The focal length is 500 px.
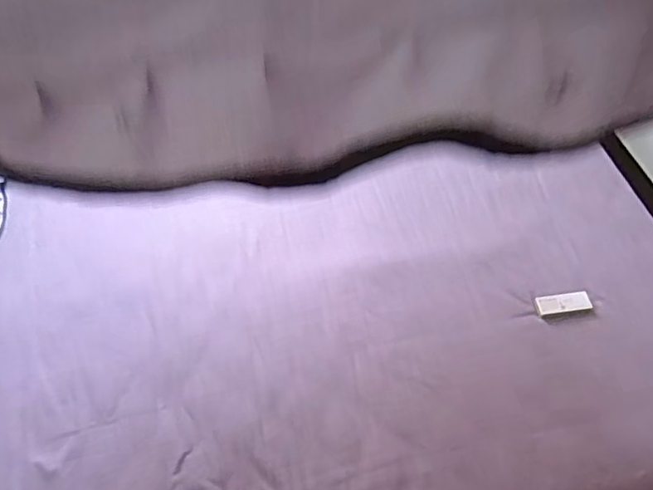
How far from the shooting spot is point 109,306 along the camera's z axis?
1203 millimetres

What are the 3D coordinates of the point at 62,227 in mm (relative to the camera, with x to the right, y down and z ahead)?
(-682, -44, 1279)

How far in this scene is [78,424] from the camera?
1038mm

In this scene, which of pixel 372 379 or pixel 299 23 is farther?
pixel 372 379

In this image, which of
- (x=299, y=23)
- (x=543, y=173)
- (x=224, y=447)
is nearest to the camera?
(x=299, y=23)

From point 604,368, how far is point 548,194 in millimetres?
497

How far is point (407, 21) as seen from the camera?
0.22 m

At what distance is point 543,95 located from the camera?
0.722 ft

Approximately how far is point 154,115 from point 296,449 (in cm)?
93.0

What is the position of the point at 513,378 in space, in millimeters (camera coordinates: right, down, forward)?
(411, 294, 1108)

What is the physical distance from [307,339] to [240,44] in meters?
0.98

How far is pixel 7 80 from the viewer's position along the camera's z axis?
233 millimetres

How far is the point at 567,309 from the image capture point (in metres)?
1.21

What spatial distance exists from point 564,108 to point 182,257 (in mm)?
1156

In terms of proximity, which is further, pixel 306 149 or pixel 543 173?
pixel 543 173

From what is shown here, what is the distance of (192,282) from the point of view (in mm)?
1241

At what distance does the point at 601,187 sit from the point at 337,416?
0.97 meters

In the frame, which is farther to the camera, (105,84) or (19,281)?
(19,281)

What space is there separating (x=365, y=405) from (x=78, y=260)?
794 millimetres

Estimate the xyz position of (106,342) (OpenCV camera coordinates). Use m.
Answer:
(-0.509, 0.226, 1.147)

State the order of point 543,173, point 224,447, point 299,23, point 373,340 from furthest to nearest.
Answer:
point 543,173, point 373,340, point 224,447, point 299,23

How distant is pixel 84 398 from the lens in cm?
107.0

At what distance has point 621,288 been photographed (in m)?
1.24
